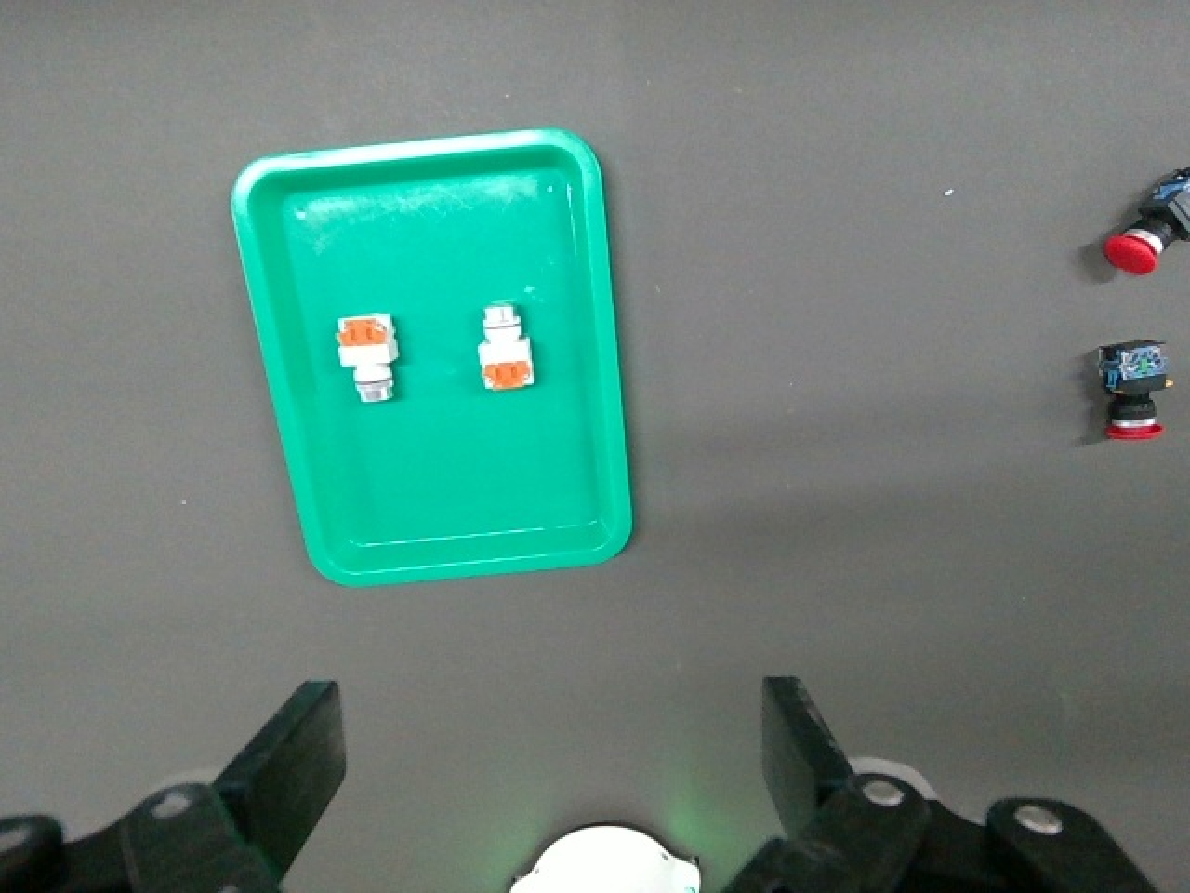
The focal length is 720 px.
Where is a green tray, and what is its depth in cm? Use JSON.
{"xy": [456, 479], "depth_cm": 59.5}
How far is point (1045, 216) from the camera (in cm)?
54.9
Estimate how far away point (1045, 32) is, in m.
0.51
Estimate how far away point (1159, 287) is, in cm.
56.6
